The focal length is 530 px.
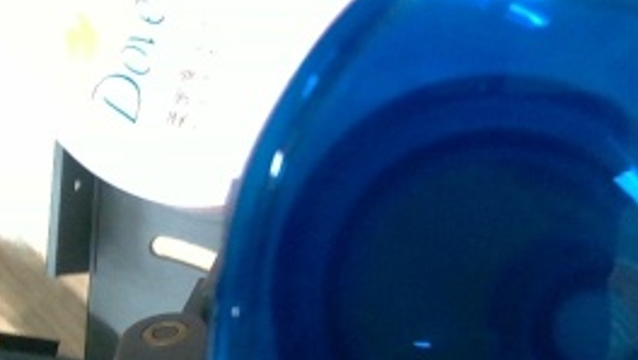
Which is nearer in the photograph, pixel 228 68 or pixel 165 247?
pixel 228 68

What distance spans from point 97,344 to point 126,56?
0.116 metres

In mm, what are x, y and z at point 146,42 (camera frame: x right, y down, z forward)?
(-46, -37, 145)

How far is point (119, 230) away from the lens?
205 millimetres

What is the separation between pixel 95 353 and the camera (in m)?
0.198

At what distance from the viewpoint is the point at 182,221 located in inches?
8.20

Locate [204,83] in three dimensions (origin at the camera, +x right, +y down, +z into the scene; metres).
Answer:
(-0.031, -0.026, 0.145)

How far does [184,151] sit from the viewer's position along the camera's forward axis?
0.142 metres

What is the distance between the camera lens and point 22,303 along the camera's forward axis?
200mm

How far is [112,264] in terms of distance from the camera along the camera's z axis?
0.203m

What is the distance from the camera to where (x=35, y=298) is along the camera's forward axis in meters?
0.200

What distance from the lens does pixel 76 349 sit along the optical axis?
19.8 centimetres

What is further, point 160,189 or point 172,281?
point 172,281

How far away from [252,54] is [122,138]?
0.042 m

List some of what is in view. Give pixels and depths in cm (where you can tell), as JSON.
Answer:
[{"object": "upright bracket", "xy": [73, 218], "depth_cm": 18.1}, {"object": "translucent blue cap", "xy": [503, 262]}, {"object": "white Dove bottle", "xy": [163, 80], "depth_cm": 14.4}]

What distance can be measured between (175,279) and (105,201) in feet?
0.133

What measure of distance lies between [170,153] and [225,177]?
1.6 centimetres
